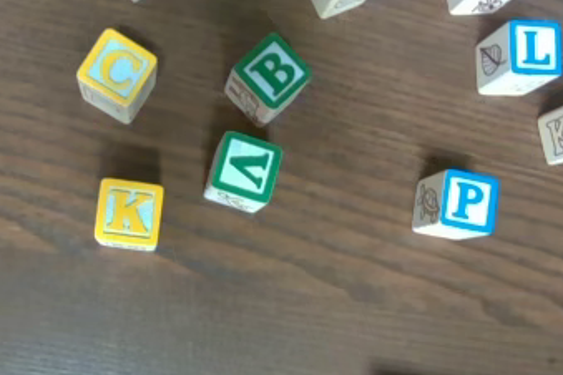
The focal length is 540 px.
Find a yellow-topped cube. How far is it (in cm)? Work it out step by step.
Pixel: (130, 199)
Opposite edges: (124, 248), (133, 181)
Span in pixels = √((133 − 124)² + (248 − 181)²) = 68 px
Real span ≈ 3.3 cm
Distance from the camera = focal length × real span / span in pixels = 540 × 3.3 / 68 = 26.2 cm
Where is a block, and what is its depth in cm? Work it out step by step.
Pixel: (117, 72)
Opposite edges: (98, 106), (138, 46)
Span in pixels = √((138 − 98)² + (106 − 46)²) = 72 px
Real span ≈ 3.6 cm
Distance from the camera = focal length × real span / span in pixels = 540 × 3.6 / 72 = 27.0 cm
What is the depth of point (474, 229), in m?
0.279
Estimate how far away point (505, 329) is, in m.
0.310
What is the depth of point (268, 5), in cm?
30.2
